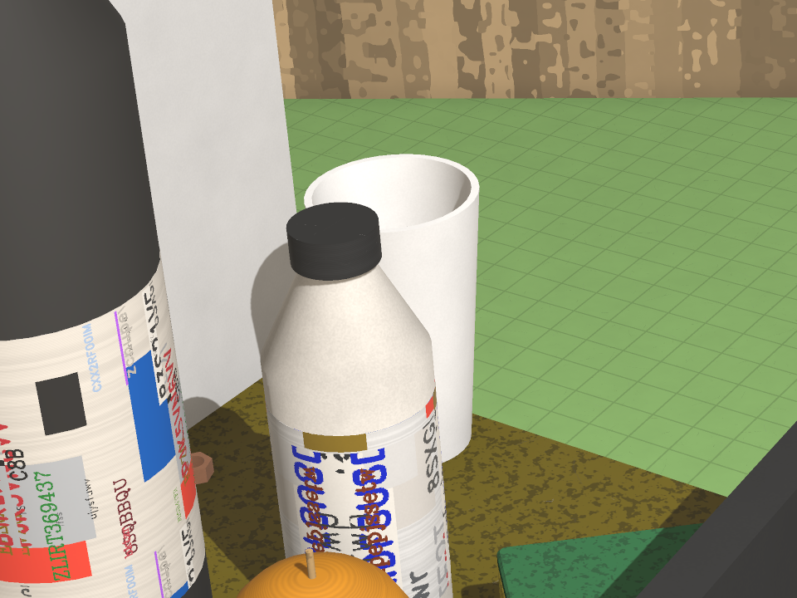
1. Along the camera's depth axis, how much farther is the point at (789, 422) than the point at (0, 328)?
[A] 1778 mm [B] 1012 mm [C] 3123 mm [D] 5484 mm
A
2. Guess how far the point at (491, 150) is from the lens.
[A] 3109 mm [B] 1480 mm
A
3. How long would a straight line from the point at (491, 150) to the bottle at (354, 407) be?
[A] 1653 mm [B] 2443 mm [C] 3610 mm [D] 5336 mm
B
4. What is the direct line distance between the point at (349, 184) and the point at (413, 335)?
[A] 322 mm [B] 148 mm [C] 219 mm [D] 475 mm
B
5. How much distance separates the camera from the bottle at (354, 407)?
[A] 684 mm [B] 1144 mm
A
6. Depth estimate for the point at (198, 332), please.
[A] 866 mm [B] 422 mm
A
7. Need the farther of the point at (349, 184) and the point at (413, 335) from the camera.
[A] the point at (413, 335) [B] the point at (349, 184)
B
